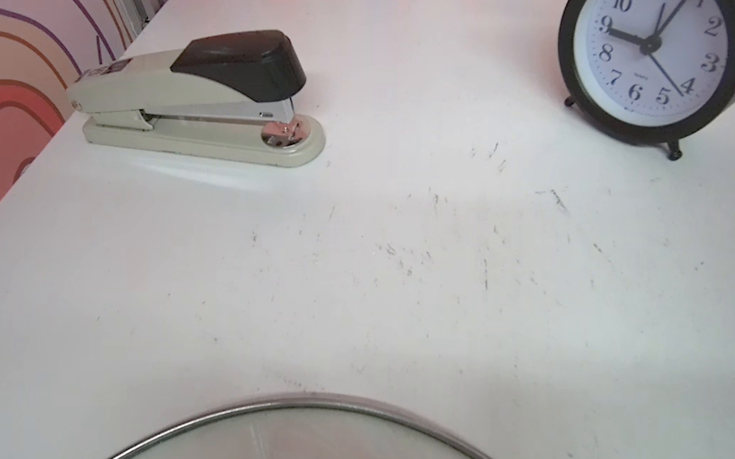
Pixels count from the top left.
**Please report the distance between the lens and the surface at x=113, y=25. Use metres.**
Its depth is about 0.413 m.

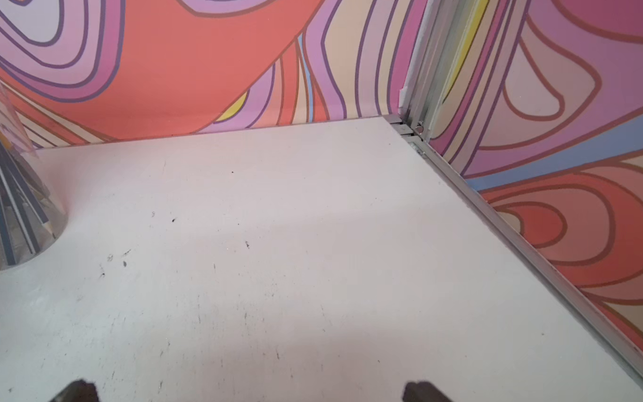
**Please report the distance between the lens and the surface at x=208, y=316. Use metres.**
Its depth is about 0.203 m.

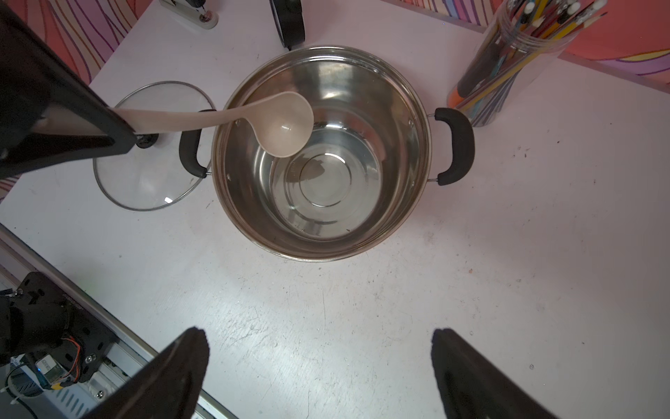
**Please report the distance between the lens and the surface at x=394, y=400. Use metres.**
Its depth is about 0.318 m.

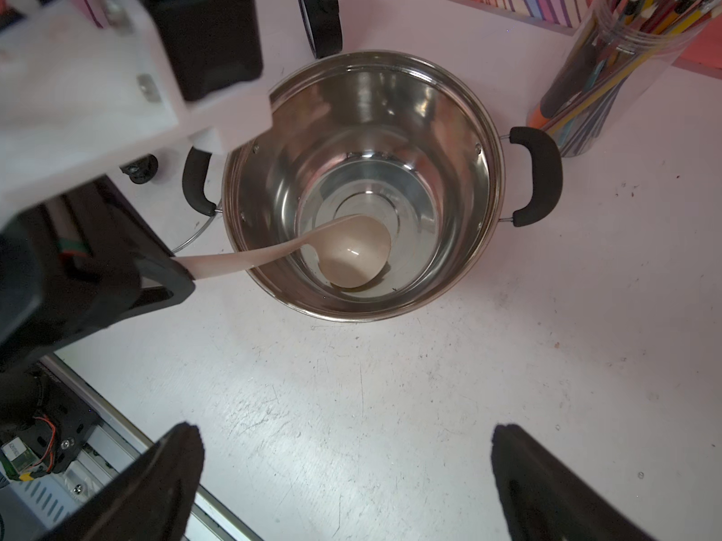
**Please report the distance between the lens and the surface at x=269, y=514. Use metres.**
Its depth is about 0.331 m.

